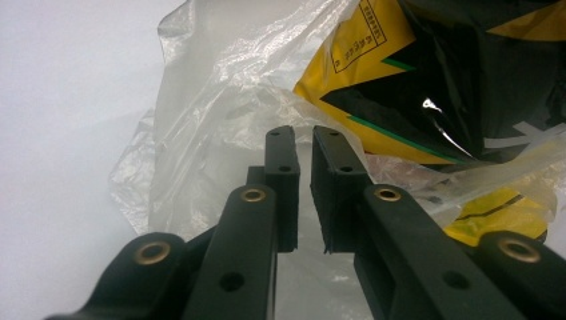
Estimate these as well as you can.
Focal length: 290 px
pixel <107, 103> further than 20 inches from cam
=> no
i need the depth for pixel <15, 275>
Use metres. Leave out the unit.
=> 0.118
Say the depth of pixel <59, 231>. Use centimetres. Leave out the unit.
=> 13.3
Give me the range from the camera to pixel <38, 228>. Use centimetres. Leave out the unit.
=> 13.2
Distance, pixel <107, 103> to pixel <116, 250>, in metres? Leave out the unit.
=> 0.112
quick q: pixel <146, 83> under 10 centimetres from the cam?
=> no
